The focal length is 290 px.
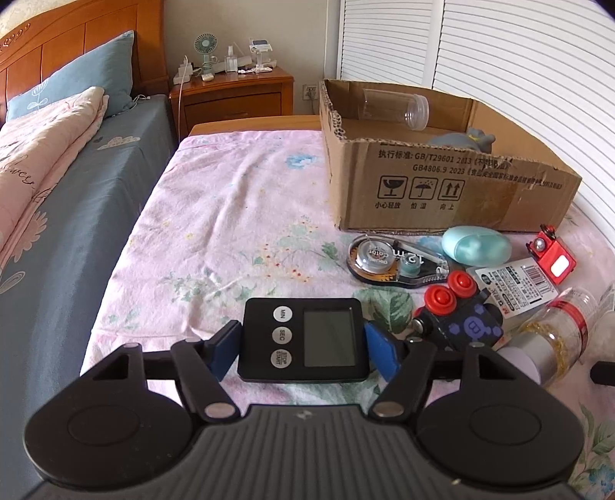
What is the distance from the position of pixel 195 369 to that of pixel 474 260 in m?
0.186

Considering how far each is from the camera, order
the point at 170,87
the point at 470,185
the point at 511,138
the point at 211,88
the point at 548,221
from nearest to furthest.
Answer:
the point at 470,185
the point at 548,221
the point at 511,138
the point at 211,88
the point at 170,87

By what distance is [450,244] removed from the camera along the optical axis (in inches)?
7.37

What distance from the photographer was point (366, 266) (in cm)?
18.9

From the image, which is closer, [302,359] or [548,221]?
[302,359]

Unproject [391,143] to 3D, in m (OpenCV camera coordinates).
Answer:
(0.055, -0.072, 0.164)

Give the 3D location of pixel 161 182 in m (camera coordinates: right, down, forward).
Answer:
(-0.155, -0.082, 0.277)

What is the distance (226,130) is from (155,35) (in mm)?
953

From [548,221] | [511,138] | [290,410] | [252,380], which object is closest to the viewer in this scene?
[290,410]

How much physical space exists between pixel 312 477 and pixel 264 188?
25.1 centimetres

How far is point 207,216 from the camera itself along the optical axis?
236 millimetres

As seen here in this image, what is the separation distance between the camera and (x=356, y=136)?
12.96 inches

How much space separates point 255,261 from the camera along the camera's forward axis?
0.200 meters

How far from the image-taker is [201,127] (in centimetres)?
39.5

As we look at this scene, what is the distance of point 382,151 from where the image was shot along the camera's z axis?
16.9 cm

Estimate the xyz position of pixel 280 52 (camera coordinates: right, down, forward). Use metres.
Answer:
(-0.117, -1.027, 1.153)

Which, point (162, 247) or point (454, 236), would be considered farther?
point (162, 247)

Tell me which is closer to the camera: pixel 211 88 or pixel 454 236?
pixel 454 236

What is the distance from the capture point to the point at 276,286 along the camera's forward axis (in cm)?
18.5

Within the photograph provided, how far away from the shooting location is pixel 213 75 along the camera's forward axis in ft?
3.000

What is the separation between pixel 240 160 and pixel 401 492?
32.2cm

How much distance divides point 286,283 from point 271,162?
0.168 m

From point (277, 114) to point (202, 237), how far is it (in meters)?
0.987
